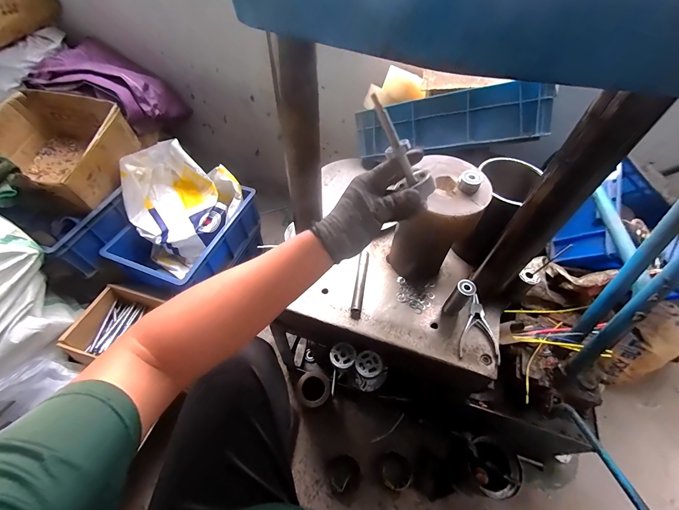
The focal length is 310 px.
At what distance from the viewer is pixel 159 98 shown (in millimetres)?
1043

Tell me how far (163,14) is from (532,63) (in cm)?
126.0

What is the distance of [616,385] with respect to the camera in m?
0.910

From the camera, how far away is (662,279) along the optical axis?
1.364 ft

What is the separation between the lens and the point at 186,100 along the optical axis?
1.228m

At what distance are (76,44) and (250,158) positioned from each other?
0.683 meters

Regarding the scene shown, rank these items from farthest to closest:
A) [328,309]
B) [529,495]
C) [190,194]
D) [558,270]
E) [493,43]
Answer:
[190,194] → [529,495] → [558,270] → [328,309] → [493,43]

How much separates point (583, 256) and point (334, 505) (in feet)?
2.775

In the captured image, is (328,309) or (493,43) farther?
(328,309)

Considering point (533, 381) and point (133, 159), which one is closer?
point (533, 381)

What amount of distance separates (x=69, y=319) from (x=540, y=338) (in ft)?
3.733

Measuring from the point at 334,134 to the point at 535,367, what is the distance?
3.183ft

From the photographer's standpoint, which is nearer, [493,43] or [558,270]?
[493,43]

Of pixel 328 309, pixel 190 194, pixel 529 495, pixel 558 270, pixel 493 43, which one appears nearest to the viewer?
pixel 493 43

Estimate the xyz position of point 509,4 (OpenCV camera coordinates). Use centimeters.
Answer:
(13.5, -19.9, 24.2)

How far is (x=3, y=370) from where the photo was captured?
70.4 cm

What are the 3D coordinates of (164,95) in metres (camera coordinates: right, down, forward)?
(-0.606, -0.553, 1.059)

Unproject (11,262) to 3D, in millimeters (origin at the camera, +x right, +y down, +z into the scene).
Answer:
(-742, 18, 690)

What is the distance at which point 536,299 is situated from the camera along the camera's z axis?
716 millimetres

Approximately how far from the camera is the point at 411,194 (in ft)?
1.249

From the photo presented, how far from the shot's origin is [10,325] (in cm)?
69.3

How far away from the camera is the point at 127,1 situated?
39.67 inches

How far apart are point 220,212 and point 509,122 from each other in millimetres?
830
